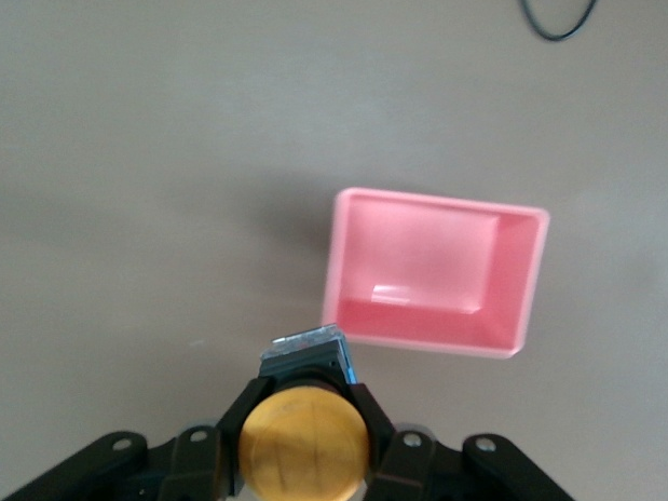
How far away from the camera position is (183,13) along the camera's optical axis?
12.99 inches

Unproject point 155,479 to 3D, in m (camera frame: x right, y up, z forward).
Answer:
(-0.045, -0.058, 0.105)

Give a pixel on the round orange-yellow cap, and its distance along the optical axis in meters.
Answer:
(304, 450), 0.117 meters

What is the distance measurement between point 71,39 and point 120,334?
0.251 m

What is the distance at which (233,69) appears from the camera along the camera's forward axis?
33.7 cm

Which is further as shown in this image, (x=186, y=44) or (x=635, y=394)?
(x=635, y=394)

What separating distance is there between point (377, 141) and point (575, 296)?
0.732 feet

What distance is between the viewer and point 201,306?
0.376m

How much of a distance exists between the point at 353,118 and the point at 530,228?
16.3 centimetres

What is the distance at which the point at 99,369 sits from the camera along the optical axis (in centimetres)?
39.0

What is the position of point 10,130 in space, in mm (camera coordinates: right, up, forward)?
(-271, 101, 350)

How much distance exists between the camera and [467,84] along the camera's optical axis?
335 millimetres

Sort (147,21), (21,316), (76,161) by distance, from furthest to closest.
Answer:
1. (21,316)
2. (76,161)
3. (147,21)

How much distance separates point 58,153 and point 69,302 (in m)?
0.132

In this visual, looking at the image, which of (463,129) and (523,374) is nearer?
(463,129)

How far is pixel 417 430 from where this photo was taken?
4.60 inches

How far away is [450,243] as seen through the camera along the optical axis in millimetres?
358

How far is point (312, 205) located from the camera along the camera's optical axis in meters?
0.357
